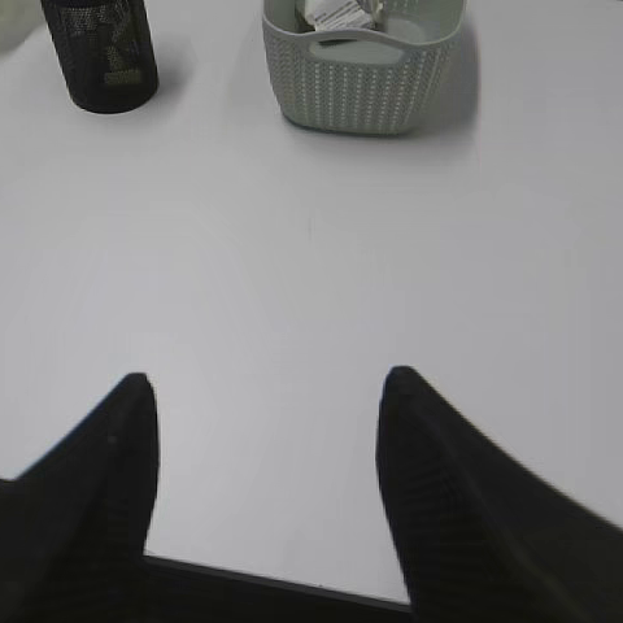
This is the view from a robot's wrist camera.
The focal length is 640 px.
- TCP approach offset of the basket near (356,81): 38.5 centimeters
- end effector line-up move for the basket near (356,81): right: 7.0 centimeters and up: 1.8 centimeters
